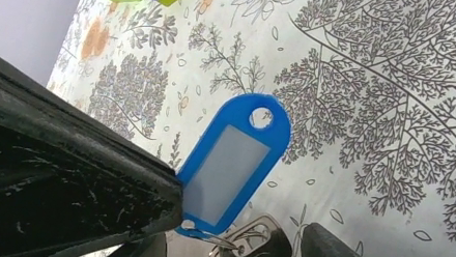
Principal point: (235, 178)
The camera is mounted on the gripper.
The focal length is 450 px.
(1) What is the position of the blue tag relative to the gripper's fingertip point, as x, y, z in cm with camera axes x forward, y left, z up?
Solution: (-2.4, 0.0, 2.2)
